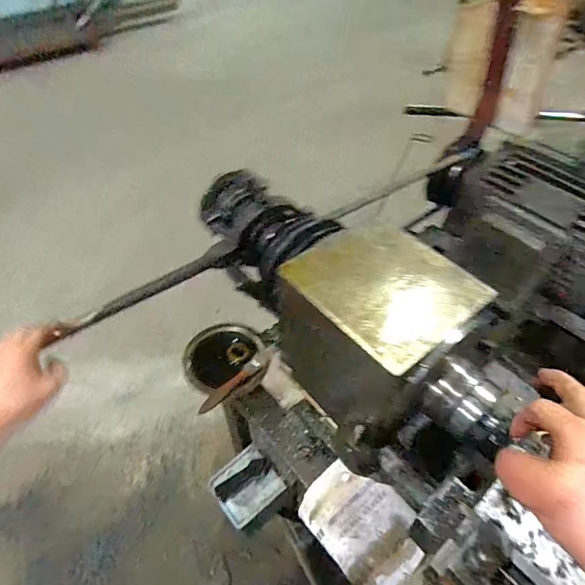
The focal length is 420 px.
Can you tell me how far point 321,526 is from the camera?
22.64 inches

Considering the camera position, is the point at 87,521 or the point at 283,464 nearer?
the point at 283,464

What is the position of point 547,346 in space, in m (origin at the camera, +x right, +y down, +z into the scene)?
(0.472, 0.100, 0.769)

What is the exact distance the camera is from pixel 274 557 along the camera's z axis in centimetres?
114.5

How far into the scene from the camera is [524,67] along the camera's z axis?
0.738 meters

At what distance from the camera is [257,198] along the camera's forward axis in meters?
0.571

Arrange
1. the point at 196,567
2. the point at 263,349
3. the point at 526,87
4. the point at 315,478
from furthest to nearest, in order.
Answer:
the point at 196,567
the point at 526,87
the point at 263,349
the point at 315,478

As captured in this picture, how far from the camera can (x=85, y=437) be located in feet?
4.515

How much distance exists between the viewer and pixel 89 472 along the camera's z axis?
132.8 centimetres

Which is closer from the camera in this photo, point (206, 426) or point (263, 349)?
point (263, 349)

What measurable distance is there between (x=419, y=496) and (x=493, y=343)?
0.278 m

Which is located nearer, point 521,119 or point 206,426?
point 521,119

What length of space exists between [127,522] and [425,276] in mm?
1238

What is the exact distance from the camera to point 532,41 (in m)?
0.707

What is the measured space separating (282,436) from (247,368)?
0.398 ft

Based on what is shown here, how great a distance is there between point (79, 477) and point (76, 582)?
0.309 metres

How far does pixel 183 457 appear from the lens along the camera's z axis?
134.7 cm

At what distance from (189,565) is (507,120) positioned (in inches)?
53.24

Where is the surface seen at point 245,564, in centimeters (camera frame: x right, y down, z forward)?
(-13.0, 74.8, 114.3)

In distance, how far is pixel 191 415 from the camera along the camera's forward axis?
4.654 feet

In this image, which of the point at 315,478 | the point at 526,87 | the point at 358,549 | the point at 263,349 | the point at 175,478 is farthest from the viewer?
the point at 175,478

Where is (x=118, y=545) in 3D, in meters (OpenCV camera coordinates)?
(-0.504, 0.731, 1.201)

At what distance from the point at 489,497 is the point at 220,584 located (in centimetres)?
102.2
